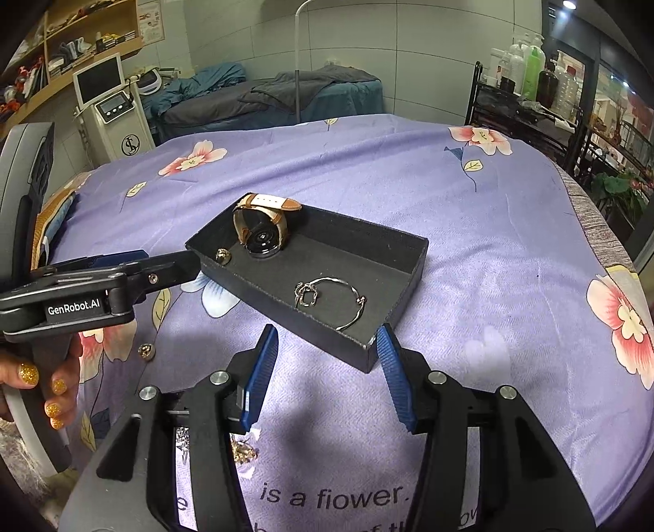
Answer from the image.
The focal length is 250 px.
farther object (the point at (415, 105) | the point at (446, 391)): The point at (415, 105).
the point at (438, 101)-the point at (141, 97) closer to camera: The point at (438, 101).
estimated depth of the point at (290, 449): 12.2 cm.
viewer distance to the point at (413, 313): 17.7 cm.
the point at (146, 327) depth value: 19.9 cm.
